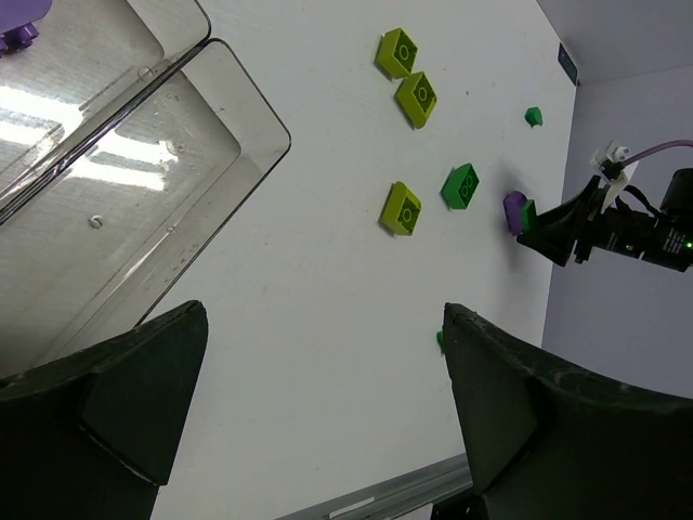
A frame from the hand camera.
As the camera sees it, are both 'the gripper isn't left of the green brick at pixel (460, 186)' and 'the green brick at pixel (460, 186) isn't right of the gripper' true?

no

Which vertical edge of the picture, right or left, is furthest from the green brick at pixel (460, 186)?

left

